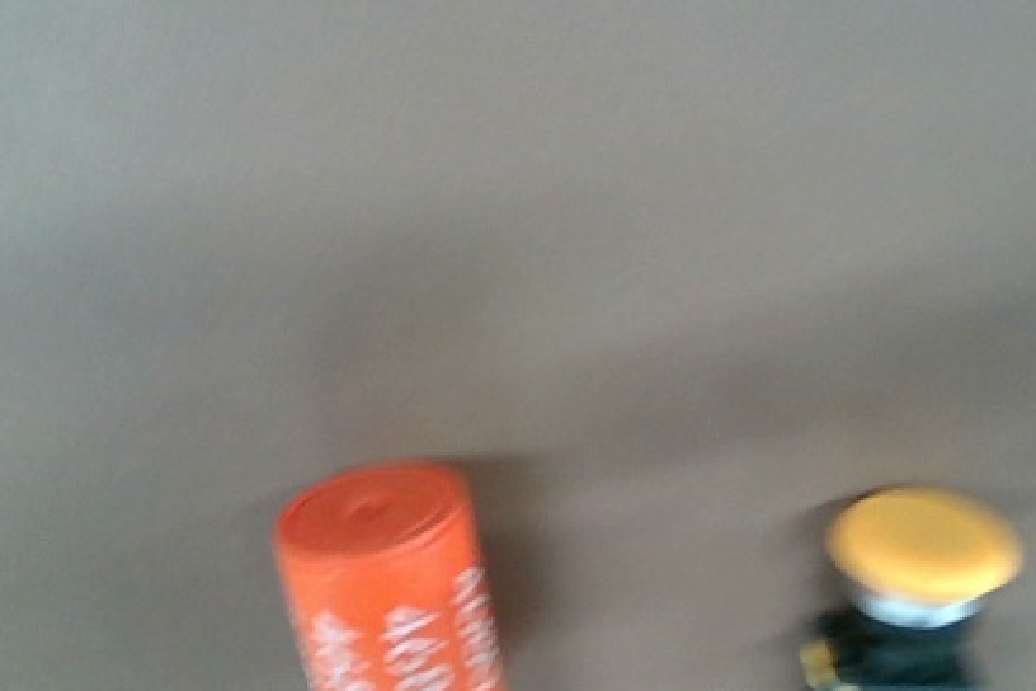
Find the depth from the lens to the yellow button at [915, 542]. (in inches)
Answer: 9 inches.
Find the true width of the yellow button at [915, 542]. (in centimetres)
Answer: 4 centimetres.
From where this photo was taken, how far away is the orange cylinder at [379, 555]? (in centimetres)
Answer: 21 centimetres.
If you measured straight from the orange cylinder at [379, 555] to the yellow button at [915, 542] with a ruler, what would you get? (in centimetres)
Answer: 12 centimetres.
